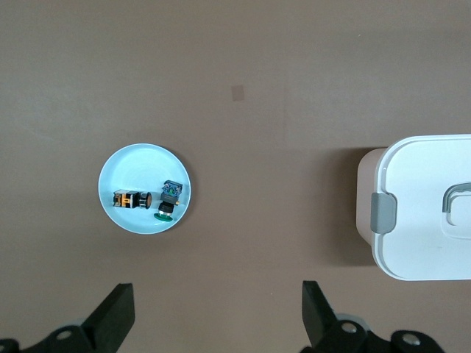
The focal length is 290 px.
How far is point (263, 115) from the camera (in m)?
0.572
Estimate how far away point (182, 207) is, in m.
0.581
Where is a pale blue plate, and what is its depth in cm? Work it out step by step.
Position in the image: (136, 165)
Edges: (98, 189), (190, 189)
Apparent span = 190 − 98 = 92 px
True span ≈ 18.6 cm
Distance from the camera = focal length × true span ÷ apparent span = 290 × 18.6 ÷ 92 = 58.6 cm
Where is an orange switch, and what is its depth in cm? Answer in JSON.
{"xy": [131, 199], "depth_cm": 55.1}
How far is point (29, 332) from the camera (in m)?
0.626
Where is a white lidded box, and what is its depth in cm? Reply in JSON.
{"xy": [419, 213], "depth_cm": 44.2}
